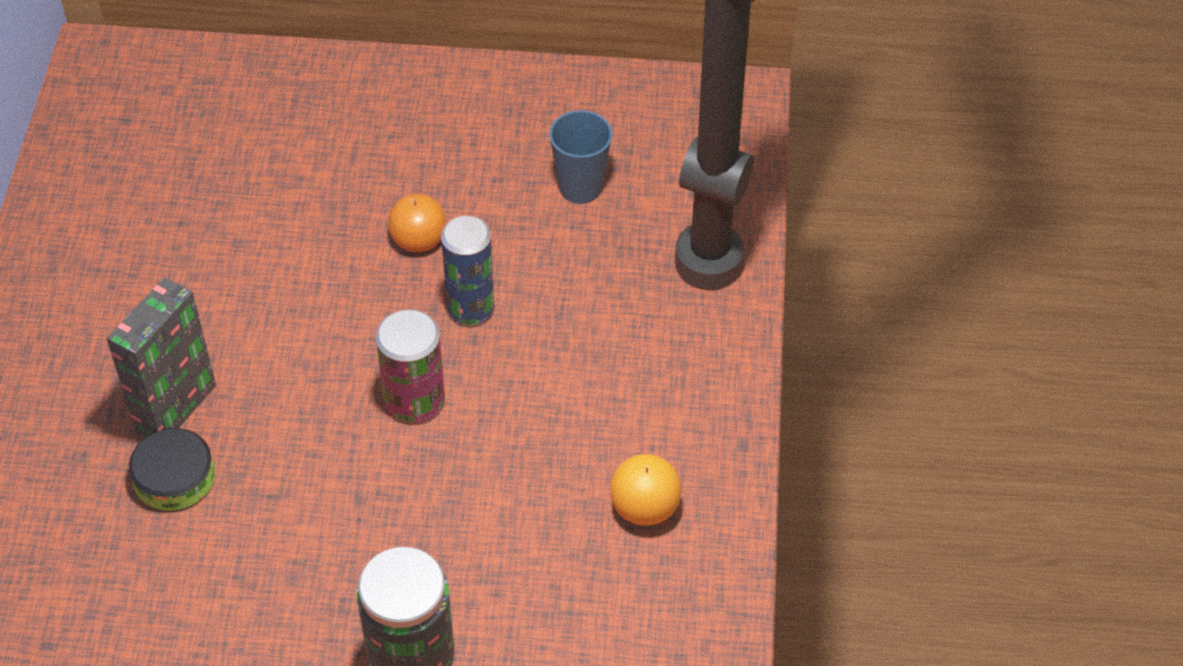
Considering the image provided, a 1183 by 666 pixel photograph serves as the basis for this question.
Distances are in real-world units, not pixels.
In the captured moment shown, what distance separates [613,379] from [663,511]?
0.664 ft

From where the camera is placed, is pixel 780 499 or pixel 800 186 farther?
pixel 800 186

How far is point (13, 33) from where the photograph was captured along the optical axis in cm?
232.6

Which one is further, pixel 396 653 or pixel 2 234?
pixel 2 234

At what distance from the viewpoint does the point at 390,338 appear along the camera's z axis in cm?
206.9

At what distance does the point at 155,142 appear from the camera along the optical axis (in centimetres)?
238.9

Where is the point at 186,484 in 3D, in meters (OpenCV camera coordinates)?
(-0.415, 0.155, 2.064)

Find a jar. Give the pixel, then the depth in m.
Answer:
(406, 610), 1.862 m

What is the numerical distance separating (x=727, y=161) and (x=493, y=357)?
338 millimetres

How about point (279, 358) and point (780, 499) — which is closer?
point (279, 358)

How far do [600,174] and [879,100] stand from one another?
1.31m

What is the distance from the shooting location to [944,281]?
3.27 m

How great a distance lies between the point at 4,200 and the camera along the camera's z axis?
233.4 cm

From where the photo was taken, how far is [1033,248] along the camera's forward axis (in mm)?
3306

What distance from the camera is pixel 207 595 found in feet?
6.65

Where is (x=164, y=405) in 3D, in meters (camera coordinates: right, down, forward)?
(-0.445, 0.075, 2.097)

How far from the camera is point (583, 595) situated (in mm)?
2031

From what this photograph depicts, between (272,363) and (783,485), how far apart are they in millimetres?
1066
